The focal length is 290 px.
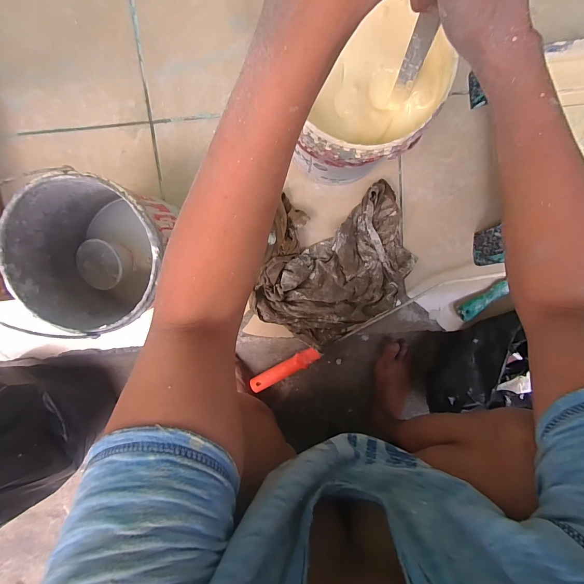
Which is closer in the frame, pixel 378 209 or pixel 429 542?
pixel 429 542

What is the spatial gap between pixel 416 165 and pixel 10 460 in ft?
2.527

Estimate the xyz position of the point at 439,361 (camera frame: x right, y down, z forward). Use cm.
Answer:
(27.3, 12.9, 53.7)

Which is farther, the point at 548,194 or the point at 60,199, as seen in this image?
the point at 60,199

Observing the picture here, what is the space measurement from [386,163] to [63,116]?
1.744ft

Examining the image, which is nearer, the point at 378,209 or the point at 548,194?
the point at 548,194

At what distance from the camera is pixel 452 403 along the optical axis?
505 millimetres

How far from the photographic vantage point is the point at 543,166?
8.36 inches

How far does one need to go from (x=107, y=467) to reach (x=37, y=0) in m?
0.678

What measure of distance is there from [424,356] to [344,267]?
0.278 m

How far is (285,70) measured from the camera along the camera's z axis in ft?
0.427

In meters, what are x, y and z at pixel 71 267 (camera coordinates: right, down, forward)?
(-0.316, -0.035, 0.416)

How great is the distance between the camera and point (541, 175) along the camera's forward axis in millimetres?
215

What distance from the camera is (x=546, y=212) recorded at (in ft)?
0.731

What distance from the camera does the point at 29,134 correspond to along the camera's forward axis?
0.468 meters

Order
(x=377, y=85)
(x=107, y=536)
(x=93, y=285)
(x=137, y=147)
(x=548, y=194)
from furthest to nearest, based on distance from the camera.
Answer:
(x=137, y=147), (x=93, y=285), (x=377, y=85), (x=548, y=194), (x=107, y=536)

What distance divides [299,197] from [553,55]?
403 mm

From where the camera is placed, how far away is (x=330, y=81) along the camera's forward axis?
326mm

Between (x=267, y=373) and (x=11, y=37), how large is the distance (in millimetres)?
692

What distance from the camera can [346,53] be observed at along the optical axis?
0.322m

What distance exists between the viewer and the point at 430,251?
1.689 feet

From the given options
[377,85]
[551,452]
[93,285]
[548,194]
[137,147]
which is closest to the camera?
[551,452]

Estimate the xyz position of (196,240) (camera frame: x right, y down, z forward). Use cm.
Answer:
(-6.0, -3.2, 18.2)
